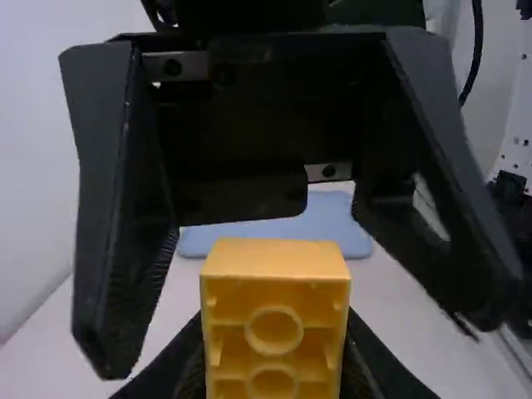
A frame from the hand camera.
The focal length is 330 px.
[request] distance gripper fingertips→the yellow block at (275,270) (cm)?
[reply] 2.7 centimeters from the fingertips.
